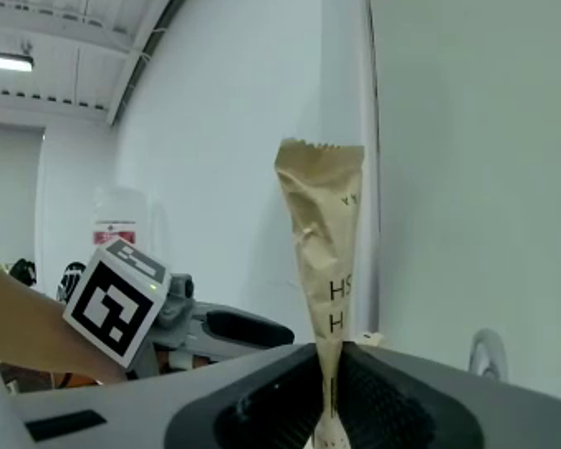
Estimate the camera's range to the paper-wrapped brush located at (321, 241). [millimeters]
88 millimeters
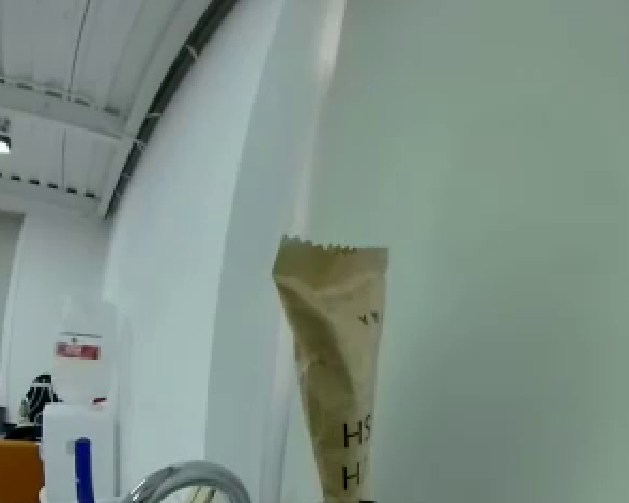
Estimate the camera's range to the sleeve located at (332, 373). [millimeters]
84 millimeters
